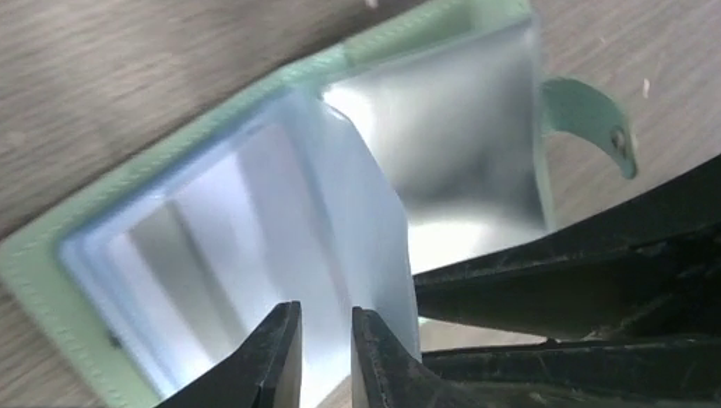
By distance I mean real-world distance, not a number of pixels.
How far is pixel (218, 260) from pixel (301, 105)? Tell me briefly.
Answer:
Approximately 4.6 cm.
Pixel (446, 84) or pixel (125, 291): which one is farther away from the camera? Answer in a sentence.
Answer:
The more distant is pixel (446, 84).
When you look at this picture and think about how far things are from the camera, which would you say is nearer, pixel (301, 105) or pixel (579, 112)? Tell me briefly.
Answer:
Closer: pixel (301, 105)
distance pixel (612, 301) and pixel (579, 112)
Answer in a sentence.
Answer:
It comes to 7.4 cm.
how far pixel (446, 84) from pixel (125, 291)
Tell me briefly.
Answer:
Roughly 11.0 cm in a straight line.
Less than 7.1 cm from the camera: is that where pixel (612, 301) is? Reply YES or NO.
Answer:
NO
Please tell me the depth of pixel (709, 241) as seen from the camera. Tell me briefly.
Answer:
13.9 cm from the camera.
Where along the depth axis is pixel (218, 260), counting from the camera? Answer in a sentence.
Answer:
The depth is 15.4 cm.
